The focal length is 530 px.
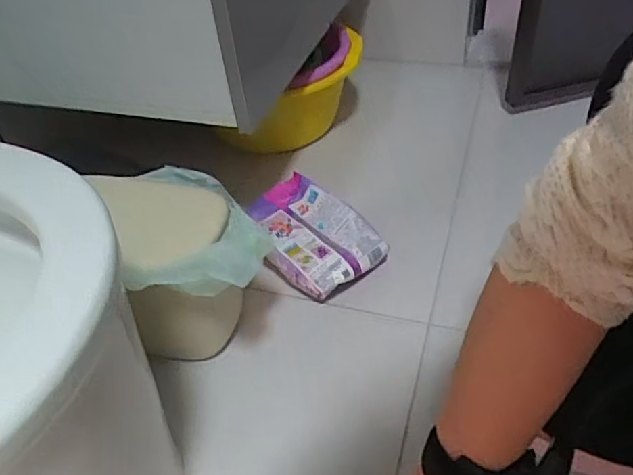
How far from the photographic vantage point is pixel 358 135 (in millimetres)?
1223

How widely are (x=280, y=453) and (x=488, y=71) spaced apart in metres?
1.099

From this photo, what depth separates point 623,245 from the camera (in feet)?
0.887

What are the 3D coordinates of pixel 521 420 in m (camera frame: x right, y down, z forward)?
(0.135, 0.120, 0.350)

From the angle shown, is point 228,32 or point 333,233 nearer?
point 228,32

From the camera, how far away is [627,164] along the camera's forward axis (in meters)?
0.260

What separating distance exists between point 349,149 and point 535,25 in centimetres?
44.9

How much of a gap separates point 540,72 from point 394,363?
0.723 meters

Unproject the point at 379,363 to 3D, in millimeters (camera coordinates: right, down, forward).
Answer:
(87, 176, 740)

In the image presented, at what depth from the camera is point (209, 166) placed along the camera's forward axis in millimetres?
1139

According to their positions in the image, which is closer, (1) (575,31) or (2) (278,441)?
(2) (278,441)

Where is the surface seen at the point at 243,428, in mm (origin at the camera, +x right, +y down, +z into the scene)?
(-96, 250, 695)

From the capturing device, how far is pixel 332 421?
0.702m

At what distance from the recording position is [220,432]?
690 mm

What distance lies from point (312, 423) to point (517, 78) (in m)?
0.806

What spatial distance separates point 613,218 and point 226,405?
57.0cm

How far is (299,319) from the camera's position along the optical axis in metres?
0.780

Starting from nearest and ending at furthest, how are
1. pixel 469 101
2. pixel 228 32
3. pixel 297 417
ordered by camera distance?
pixel 228 32 < pixel 297 417 < pixel 469 101

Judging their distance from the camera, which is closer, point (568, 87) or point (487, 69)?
point (568, 87)

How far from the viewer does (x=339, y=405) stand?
71.3 centimetres

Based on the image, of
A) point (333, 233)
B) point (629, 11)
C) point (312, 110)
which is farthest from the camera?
point (629, 11)

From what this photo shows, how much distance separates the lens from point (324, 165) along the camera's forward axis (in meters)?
1.223

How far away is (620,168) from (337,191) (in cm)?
102.8
